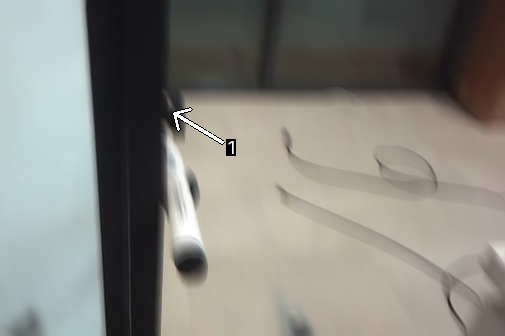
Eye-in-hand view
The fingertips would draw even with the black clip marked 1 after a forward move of 13.5cm.
